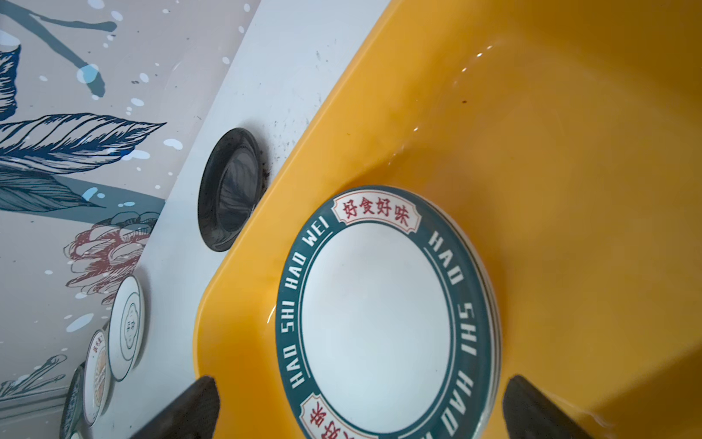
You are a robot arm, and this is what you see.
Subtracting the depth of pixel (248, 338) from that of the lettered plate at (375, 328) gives -7.4 cm.
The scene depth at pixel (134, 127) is 47.9 cm.
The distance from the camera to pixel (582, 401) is 13.9 cm.
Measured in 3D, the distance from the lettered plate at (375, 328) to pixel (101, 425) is 74.9 cm.
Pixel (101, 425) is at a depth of 61.5 cm.
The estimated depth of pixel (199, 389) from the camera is 8.6 cm.
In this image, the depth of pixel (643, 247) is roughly 13.3 cm.
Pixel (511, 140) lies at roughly 17.8 cm from the camera.
